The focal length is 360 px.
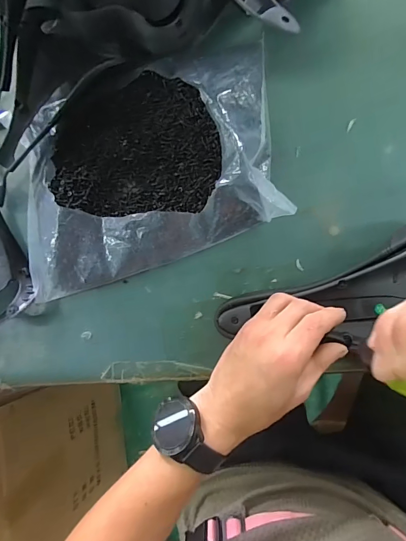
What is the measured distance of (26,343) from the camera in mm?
414

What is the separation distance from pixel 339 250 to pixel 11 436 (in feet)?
2.064

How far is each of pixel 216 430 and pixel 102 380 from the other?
0.527 feet

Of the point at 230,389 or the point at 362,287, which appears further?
the point at 362,287

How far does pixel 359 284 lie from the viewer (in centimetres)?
32.8

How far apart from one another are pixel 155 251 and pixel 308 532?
321mm

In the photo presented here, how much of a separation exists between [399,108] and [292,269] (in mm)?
202

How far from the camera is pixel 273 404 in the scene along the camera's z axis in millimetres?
286

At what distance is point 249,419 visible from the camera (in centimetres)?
28.8

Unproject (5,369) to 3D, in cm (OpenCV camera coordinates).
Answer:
(-22.7, 11.4, 41.0)

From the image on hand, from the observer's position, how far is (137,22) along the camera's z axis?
0.345m

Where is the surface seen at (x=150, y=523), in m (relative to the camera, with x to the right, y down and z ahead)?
(-0.042, 0.202, 0.284)

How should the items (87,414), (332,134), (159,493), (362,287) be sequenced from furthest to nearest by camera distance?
1. (87,414)
2. (332,134)
3. (362,287)
4. (159,493)

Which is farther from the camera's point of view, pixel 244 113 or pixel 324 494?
pixel 324 494

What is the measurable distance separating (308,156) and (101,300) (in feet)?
0.918

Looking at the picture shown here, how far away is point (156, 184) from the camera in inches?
15.42

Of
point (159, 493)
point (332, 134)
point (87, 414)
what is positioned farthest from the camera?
point (87, 414)

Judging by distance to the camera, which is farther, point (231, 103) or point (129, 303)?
point (129, 303)

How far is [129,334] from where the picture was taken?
397 mm

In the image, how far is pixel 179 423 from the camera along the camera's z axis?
0.292m

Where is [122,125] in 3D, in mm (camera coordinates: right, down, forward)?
(-89, -161, 394)

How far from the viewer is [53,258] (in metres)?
0.394

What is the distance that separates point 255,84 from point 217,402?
0.320 metres
